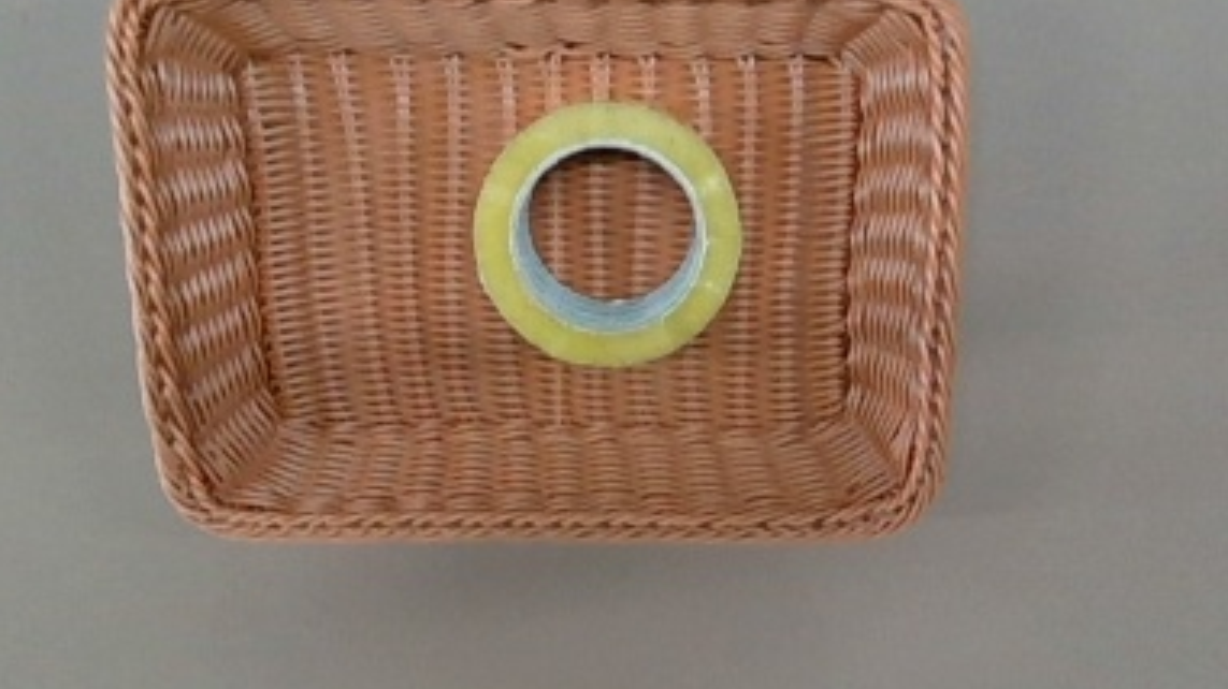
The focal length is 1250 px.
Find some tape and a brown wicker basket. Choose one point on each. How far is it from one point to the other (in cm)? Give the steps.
Tape: at (723, 239), depth ≈ 52.8 cm
Brown wicker basket: at (214, 255), depth ≈ 54.7 cm
Difference in the image plane ≈ 22.3 cm
Depth difference = 54.7 - 52.8 = 1.9 cm
Total distance = √(difference in the image plane² + depth difference²) = √(22.3² + 1.9²) = 22.4 cm
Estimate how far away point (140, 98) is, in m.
0.497
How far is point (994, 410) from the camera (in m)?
0.607
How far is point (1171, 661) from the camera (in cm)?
64.6
